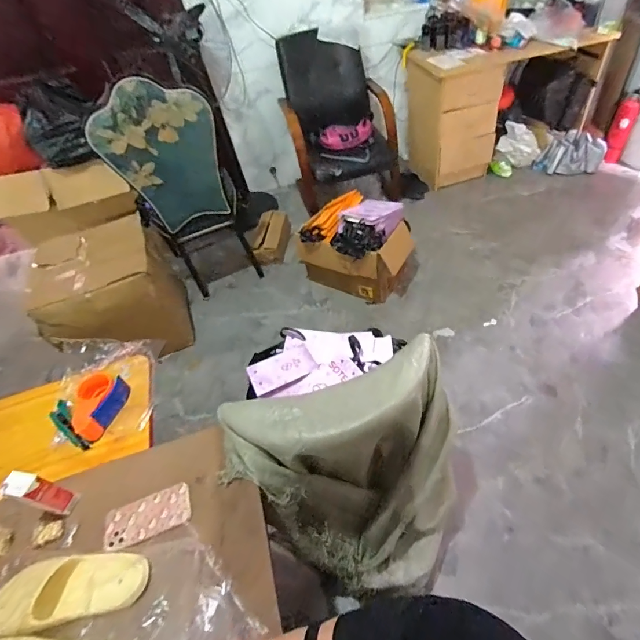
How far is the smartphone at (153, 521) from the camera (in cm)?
75.4
